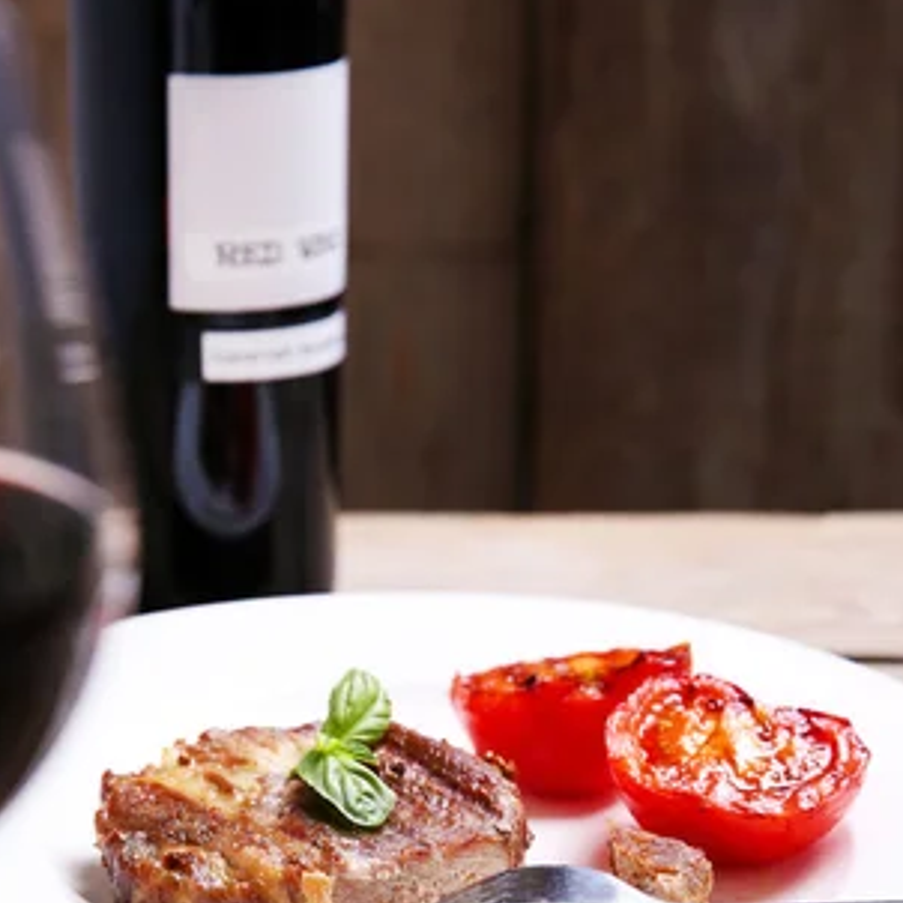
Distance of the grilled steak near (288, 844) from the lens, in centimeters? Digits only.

90

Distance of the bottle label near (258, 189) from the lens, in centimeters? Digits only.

106

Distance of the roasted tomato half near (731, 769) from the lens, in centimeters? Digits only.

95

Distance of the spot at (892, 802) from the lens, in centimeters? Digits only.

95

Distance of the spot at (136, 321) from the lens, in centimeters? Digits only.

109

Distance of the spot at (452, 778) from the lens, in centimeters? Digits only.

94

